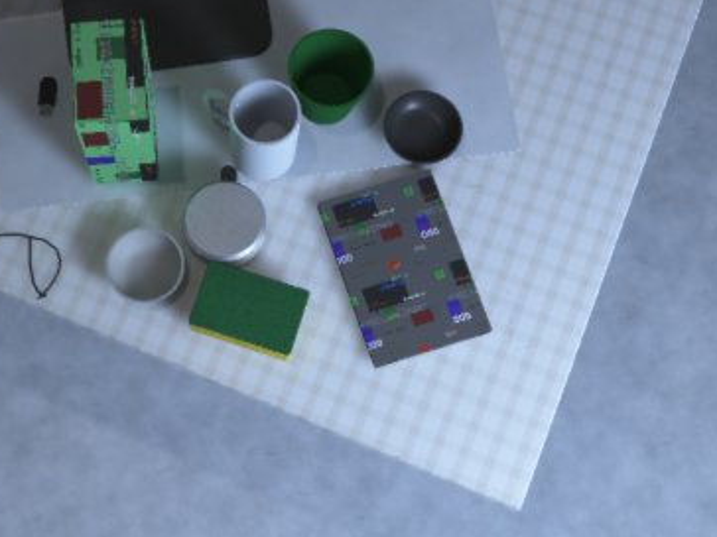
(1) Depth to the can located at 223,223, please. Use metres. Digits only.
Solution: 1.16
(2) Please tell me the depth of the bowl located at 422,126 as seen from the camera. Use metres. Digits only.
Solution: 1.24
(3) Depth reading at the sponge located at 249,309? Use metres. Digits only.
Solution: 1.13
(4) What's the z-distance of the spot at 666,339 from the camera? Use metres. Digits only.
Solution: 2.13
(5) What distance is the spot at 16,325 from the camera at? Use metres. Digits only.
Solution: 2.01
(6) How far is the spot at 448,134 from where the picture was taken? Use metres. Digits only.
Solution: 1.23
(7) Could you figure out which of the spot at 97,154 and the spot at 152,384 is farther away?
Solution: spot at 152,384
